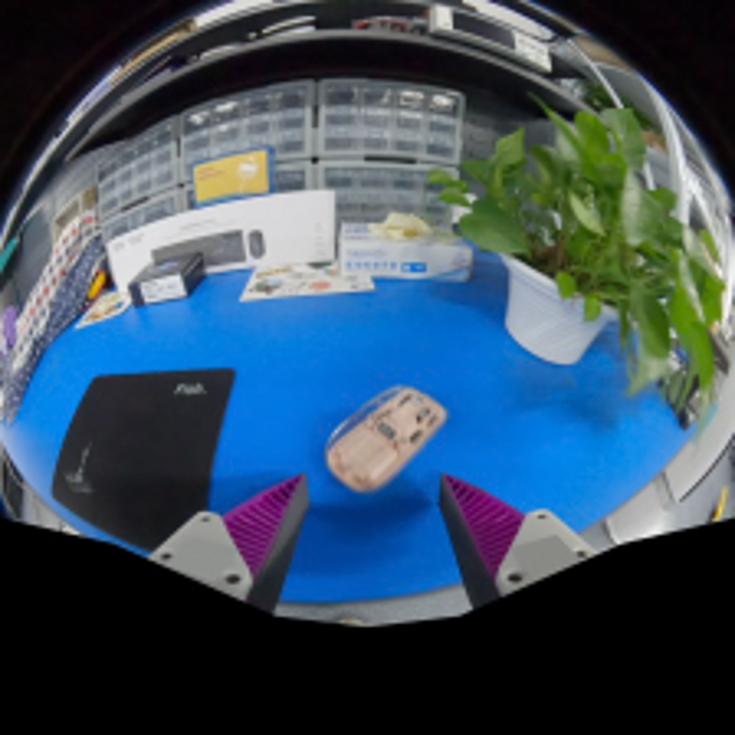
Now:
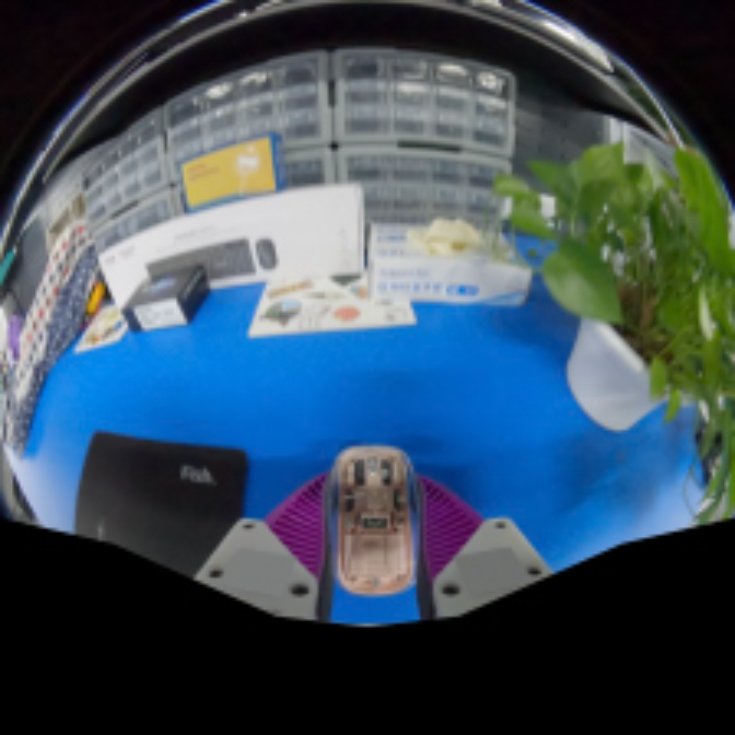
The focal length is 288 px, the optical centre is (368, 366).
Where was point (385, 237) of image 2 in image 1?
[352, 229]
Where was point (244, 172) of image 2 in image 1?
[244, 176]
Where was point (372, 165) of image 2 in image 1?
[344, 175]
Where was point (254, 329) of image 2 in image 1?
[243, 297]
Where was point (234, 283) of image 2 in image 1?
[227, 269]
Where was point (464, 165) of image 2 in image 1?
[418, 174]
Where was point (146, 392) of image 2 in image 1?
[147, 343]
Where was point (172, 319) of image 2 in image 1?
[173, 293]
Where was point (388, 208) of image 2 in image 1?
[357, 210]
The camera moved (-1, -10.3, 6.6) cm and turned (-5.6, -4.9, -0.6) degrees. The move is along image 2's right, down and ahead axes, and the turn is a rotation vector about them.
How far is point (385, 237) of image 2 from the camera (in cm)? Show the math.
Match in image 1: (352, 229)
Lens distortion: too large to triangulate
Depth by eye ≈ 37.4 cm
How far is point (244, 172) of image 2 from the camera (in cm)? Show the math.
Match in image 1: (244, 176)
Lens distortion: too large to triangulate
Depth by eye ≈ 29.6 cm
